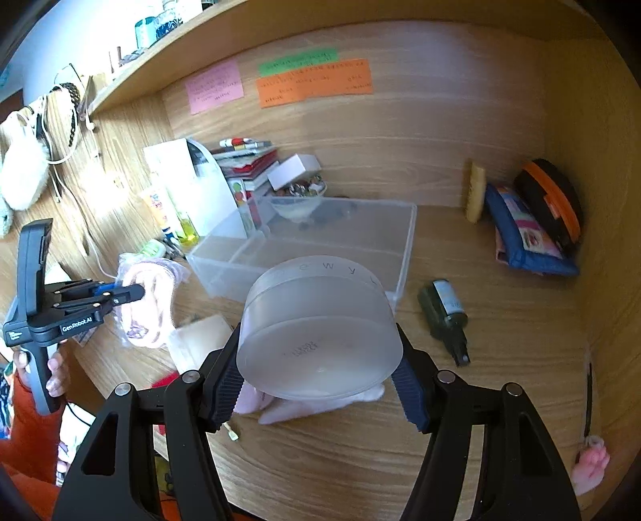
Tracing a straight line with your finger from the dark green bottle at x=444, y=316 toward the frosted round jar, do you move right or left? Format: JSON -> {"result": "left"}
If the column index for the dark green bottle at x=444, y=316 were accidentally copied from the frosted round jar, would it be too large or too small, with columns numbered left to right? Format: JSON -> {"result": "too small"}
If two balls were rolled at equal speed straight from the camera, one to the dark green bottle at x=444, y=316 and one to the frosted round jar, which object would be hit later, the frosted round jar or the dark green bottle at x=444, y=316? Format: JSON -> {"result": "the dark green bottle"}
